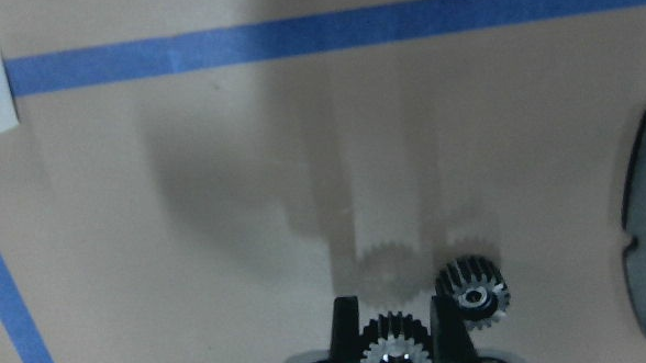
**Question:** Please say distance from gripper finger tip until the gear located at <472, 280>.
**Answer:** 2.9 cm

